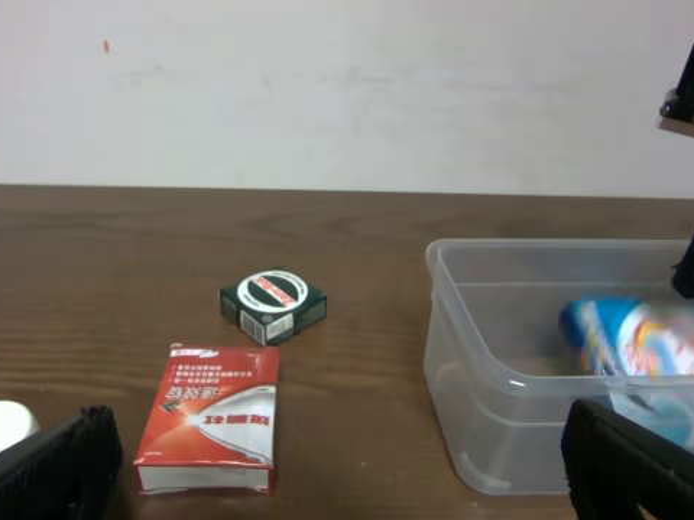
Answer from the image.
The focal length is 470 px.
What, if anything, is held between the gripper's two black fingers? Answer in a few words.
Nothing
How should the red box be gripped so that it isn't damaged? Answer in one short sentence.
Grip it gently by its opposite sides so the cardboard isn't crushed.
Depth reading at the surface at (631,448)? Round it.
3 in
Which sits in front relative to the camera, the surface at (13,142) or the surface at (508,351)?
the surface at (508,351)
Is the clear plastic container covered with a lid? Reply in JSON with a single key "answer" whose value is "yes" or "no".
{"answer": "no"}
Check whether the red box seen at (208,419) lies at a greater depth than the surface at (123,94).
no
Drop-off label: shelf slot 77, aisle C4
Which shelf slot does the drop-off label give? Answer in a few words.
Slot 77
